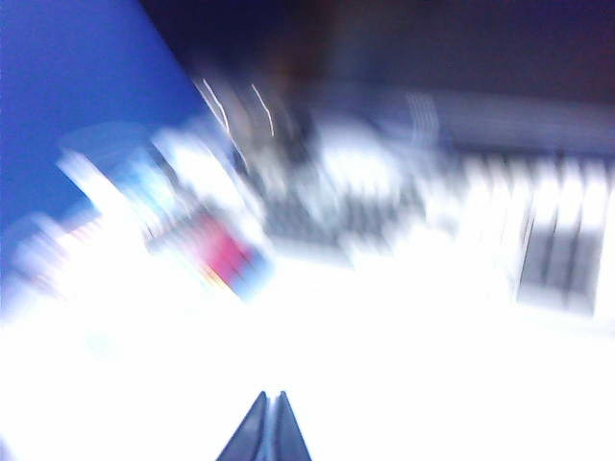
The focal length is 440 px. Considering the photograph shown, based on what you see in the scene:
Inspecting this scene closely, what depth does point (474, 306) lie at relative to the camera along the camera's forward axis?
41.2 cm

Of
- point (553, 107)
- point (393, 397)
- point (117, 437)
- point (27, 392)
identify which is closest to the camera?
point (553, 107)

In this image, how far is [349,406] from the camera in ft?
1.277

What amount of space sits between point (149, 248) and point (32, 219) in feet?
0.613

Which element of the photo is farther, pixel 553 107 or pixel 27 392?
pixel 27 392

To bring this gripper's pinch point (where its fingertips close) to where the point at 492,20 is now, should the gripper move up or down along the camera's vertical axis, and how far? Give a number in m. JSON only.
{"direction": "up", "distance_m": 0.172}

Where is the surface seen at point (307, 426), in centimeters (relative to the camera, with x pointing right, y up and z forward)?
(-0.5, -17.6, 39.0)

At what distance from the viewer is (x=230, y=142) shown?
2.248ft

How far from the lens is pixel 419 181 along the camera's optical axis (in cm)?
48.0

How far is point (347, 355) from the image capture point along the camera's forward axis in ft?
1.386

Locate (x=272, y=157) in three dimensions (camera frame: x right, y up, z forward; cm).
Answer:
(-5.7, 10.1, 61.8)

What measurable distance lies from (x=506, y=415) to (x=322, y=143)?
409 mm

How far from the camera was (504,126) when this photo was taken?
0.361m

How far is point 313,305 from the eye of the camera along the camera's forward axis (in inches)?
18.62

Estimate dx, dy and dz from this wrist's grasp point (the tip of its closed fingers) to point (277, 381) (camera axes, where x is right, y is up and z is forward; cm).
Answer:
(-2.6, -11.2, 33.3)

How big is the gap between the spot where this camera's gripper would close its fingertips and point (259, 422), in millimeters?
11

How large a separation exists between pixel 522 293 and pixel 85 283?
53.6 cm

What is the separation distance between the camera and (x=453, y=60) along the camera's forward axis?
1.071ft

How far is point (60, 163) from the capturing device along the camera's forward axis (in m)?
0.632

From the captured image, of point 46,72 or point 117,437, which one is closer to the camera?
point 117,437

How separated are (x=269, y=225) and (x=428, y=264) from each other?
20.5 cm

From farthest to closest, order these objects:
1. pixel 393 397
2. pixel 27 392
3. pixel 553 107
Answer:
pixel 27 392 → pixel 393 397 → pixel 553 107

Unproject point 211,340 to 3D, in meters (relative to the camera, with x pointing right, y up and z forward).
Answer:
(-0.113, -0.124, 0.487)

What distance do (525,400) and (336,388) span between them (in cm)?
15.7

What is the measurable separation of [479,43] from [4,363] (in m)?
0.662

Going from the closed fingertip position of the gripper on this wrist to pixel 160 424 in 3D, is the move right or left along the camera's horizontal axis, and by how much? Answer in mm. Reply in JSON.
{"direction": "left", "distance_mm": 142}
